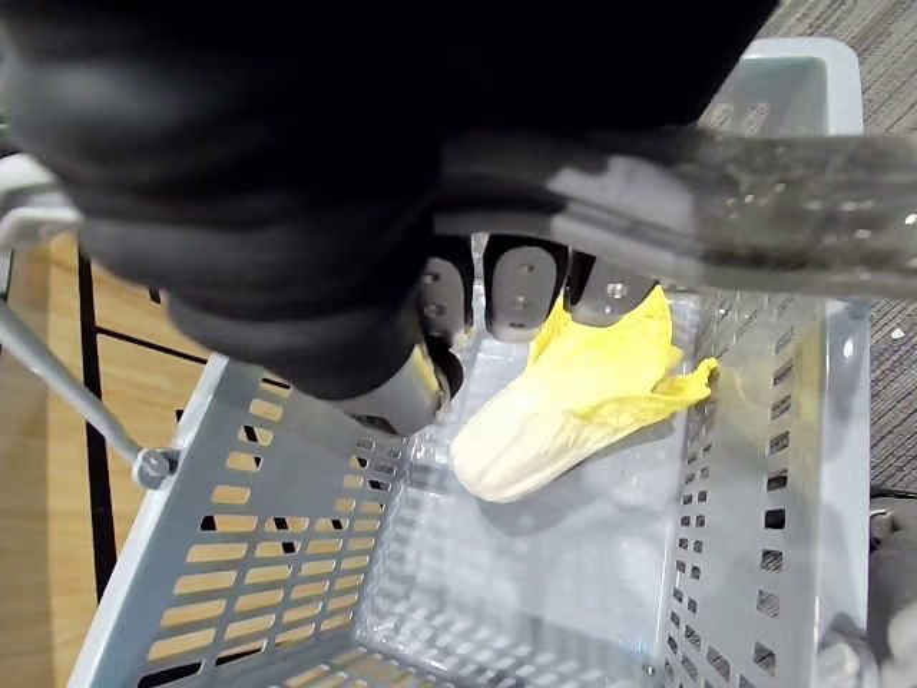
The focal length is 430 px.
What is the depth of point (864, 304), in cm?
12.6
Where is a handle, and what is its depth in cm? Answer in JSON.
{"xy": [744, 172], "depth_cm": 5.6}
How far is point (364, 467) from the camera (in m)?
0.31
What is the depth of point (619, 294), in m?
0.10
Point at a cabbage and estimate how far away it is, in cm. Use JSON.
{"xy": [573, 409], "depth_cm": 27.5}
